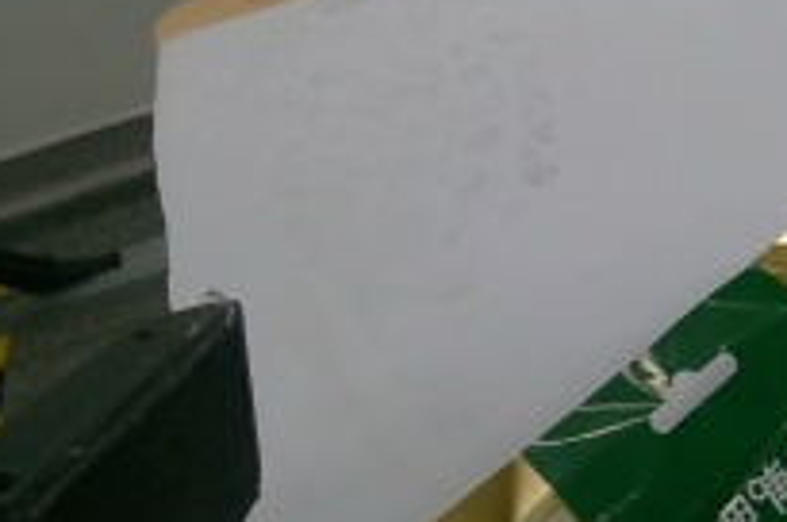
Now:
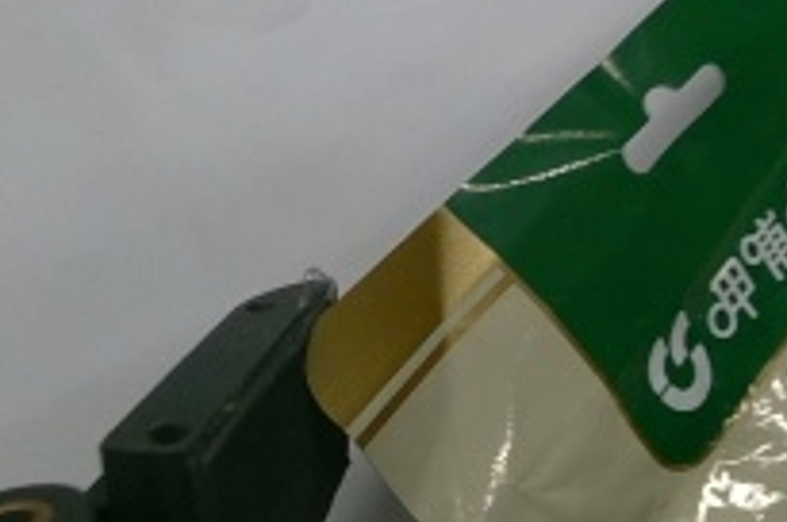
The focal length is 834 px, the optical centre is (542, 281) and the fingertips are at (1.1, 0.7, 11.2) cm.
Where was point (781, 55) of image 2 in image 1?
out of view
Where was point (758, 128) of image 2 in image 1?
[766, 398]
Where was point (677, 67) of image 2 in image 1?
[699, 355]
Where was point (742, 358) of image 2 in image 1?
out of view
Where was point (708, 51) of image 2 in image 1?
[726, 343]
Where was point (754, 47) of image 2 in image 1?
[766, 338]
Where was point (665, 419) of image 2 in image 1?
out of view
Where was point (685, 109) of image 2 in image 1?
[703, 386]
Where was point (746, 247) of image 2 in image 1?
[753, 487]
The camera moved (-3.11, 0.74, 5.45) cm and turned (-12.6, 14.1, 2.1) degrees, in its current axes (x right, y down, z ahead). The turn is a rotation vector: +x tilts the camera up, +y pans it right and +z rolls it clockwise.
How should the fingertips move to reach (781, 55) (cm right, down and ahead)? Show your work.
In image 1: out of view, so can't triangulate
Estimated depth ~ 13.0 cm
Right of the camera = (x - centre x) * depth / focal length = (781 - 542) * 13.0 / 834 = 3.7 cm
Down from the camera = (y - centre y) * depth / focal length = (55 - 281) * 13.0 / 834 = -3.5 cm
From the fingertips = (right, down, depth) - fingertips = (3.7, -3.5, 13.0) - (1.1, 0.7, 11.2) = (2.6, -4.2, 1.8) cm
Between the fingers? no
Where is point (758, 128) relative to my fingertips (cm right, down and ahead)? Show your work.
In image 1: (766, 398)
Lens distortion: small
Corrected for the turn = (766, 398) rotated by (12.6, -14.1, -2.1) degrees = (555, 208)
Parallax in x = 555 - 758 = -203 px
Pixels from centre = 555 - 542 = 13 px
Depth = (focal length * move right - pixels from centre * move ahead) / parallax = (834 * (-3.11) - 13 * 5.45) / (-203) = (-2593.74 - 70.85) / (-203) = -2664.59 / (-203) = 13.1 cm
Right of the camera = (x - centre x) * depth / focal length = (758 - 542) * 13.1 / 834 = 3.4 cm
Down from the camera = (y - centre y) * depth / focal length = (128 - 281) * 13.1 / 834 = -2.4 cm
From the fingertips = (right, down, depth) - fingertips = (3.4, -2.4, 13.1) - (1.1, 0.7, 11.2) = (2.3, -3.1, 1.9) cm
Between the fingers? no
